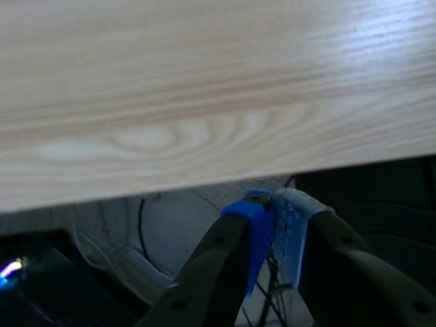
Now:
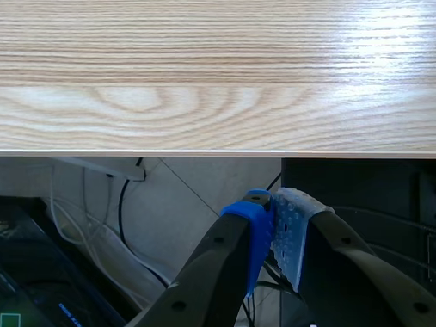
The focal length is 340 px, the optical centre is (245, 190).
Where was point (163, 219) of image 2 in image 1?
[183, 233]
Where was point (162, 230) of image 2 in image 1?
[184, 243]
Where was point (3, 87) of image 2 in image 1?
[26, 146]
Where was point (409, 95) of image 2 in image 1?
[411, 97]
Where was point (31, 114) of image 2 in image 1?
[55, 168]
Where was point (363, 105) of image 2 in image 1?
[367, 113]
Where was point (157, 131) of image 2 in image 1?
[175, 167]
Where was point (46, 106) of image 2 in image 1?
[68, 158]
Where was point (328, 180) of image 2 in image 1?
[340, 177]
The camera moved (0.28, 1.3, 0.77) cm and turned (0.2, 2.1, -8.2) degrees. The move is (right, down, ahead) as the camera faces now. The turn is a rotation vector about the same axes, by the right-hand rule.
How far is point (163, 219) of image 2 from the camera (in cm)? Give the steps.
Same point in image 1: (183, 233)
Lens distortion: small
Corrected for the turn = (183, 233) rotated by (-0.2, -2.1, 8.2) degrees = (164, 224)
Shift in y = 224 - 219 = 5 px, too small to triangulate
Estimated depth ≈ 91.4 cm
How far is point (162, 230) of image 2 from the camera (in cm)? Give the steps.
Same point in image 1: (184, 243)
Lens distortion: small
Corrected for the turn = (184, 243) rotated by (-0.2, -2.1, 8.2) degrees = (164, 234)
Shift in y = 234 - 230 = 4 px, too small to triangulate
Estimated depth ≈ 91.3 cm
